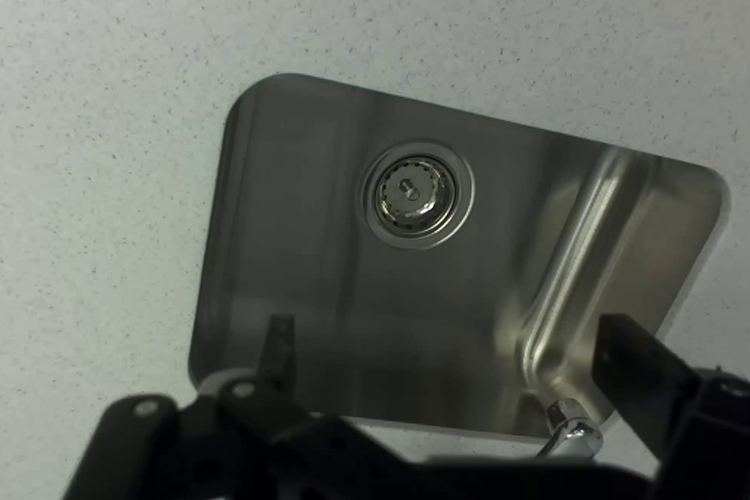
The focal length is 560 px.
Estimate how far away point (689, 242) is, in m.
0.450
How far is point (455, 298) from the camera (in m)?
0.601
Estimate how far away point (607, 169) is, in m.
0.530
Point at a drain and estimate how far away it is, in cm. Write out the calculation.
Pixel: (418, 191)
Edges: (363, 195), (473, 195)
Size in pixels = 473 - 363 = 110 px
Real size ≈ 11.1 cm
Distance = focal length × real size / size in pixels = 560 × 11.1 / 110 = 56.5 cm
